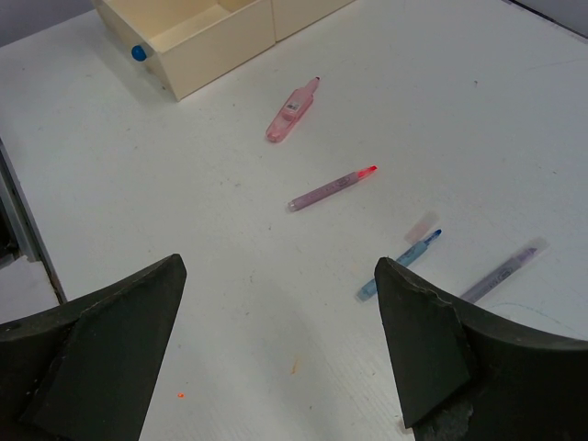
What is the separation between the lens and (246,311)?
1.081ft

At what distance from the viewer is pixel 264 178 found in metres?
0.401

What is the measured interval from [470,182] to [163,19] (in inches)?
18.97

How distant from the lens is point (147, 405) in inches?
4.57

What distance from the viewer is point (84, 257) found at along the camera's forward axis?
0.365 metres

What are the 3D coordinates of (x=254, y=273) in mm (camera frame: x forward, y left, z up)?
(347, 38, -46)

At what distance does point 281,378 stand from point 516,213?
282mm

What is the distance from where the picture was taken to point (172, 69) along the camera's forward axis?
1.410 feet

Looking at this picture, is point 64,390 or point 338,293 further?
point 338,293

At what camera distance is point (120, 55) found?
524 millimetres

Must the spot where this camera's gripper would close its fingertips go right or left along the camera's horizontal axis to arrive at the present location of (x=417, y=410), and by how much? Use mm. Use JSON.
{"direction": "right", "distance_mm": 42}

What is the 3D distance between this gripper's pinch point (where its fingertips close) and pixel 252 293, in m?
0.197

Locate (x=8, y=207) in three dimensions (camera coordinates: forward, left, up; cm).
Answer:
(39.6, 31.8, 2.1)

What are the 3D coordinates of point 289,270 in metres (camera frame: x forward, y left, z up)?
(0.347, 0.004, -0.043)

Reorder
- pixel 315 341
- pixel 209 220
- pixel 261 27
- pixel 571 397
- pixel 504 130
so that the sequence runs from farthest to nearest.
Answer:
pixel 261 27, pixel 504 130, pixel 209 220, pixel 315 341, pixel 571 397

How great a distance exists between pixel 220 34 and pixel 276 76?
85mm

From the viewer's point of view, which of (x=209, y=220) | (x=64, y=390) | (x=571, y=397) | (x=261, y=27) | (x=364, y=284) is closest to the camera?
(x=571, y=397)

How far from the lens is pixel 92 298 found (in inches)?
3.84

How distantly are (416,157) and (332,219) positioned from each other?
0.125 m

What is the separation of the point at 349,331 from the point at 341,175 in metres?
0.169

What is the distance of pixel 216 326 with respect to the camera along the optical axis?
324 millimetres

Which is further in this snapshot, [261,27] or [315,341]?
[261,27]

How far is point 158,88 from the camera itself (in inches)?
19.05

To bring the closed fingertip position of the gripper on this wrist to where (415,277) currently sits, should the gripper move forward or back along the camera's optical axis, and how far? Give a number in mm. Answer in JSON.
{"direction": "back", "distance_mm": 29}

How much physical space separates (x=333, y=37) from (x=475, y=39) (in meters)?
0.198

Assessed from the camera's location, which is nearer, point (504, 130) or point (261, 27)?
point (504, 130)

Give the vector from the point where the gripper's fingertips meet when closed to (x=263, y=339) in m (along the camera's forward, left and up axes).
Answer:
(0.167, 0.021, -0.083)
